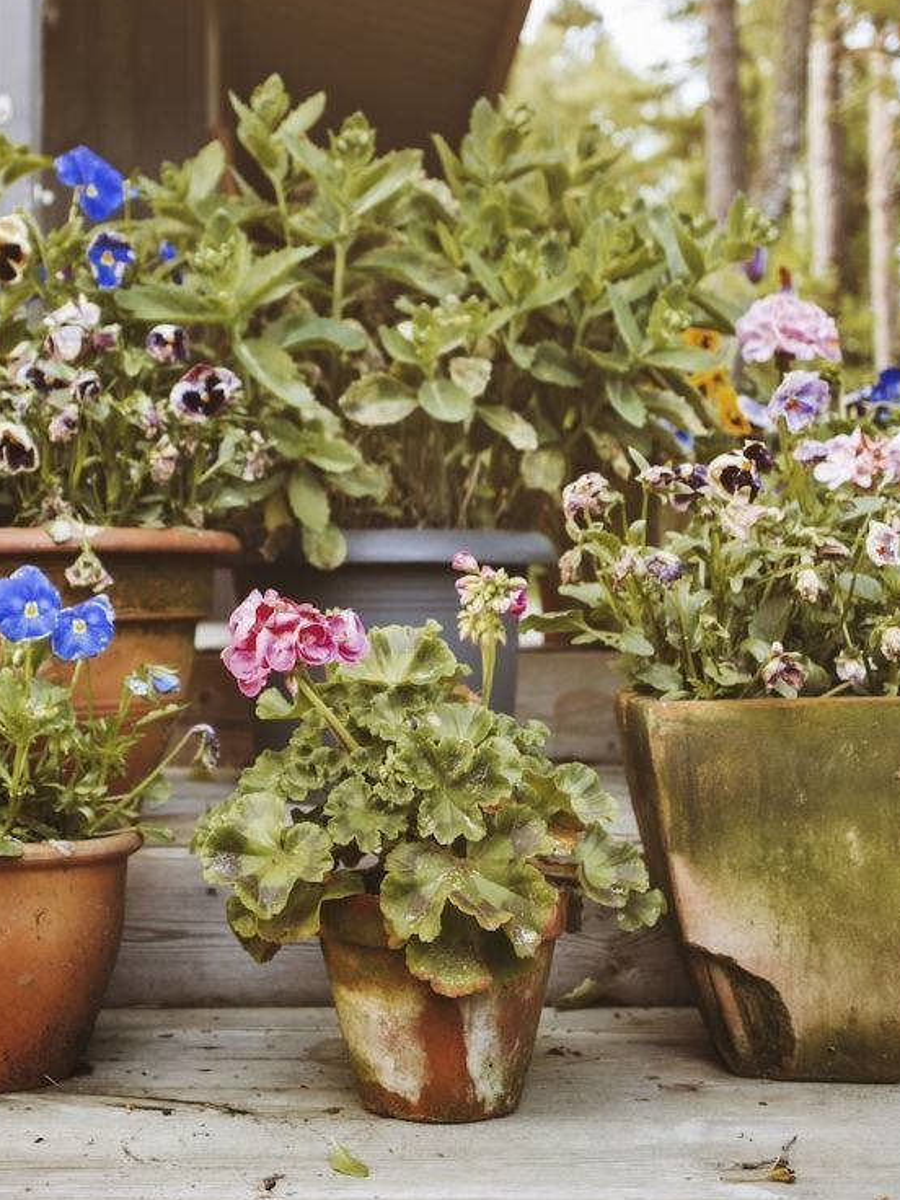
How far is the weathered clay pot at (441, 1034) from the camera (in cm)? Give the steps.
Opposite edges: (320, 946), (554, 946)
Actual size ≈ 19.0 cm
Size in pixels = 554 - 320 = 234 px
Focal length ≈ 1700 px
Distance = focal length × actual size / size in pixels = 1700 × 19.0 / 234 = 138.0 cm
